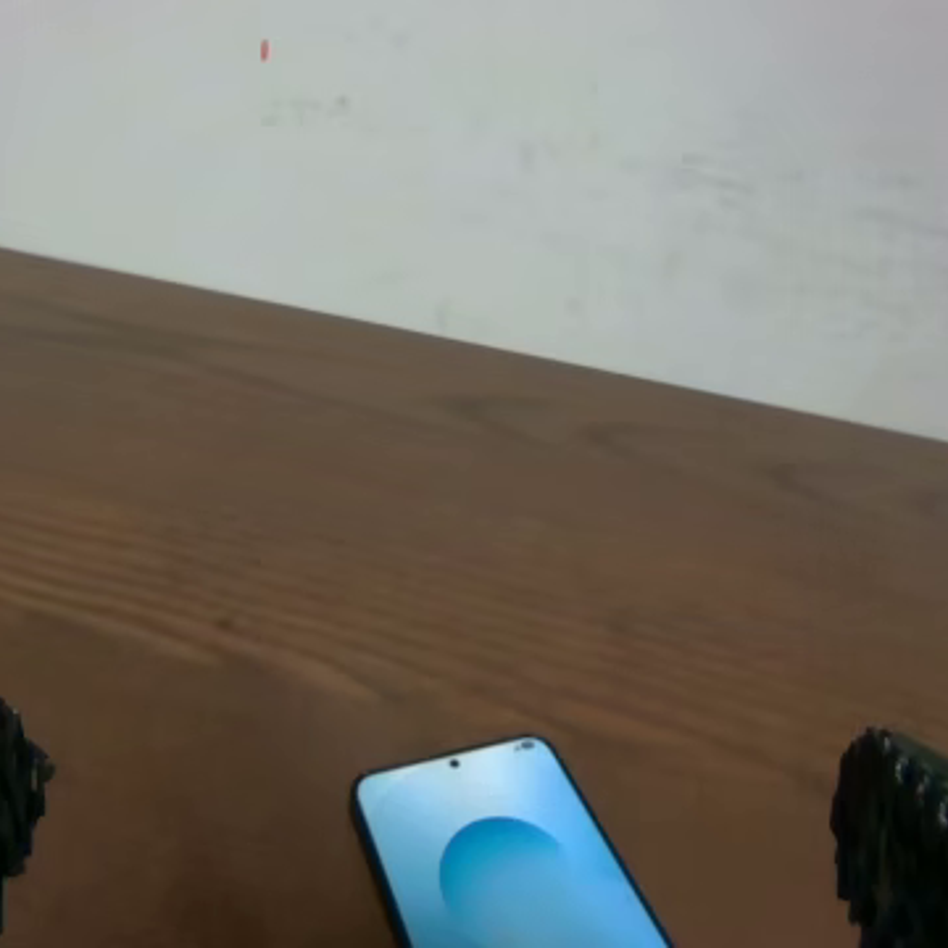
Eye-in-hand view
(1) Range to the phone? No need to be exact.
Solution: The photo places the phone at a depth of 0.26 metres.
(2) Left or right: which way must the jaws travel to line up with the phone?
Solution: In the photo, the phone is found to the right of the gripper.
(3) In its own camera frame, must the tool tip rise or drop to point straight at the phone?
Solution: Pointing the TCP at the phone means moving it in the image down.
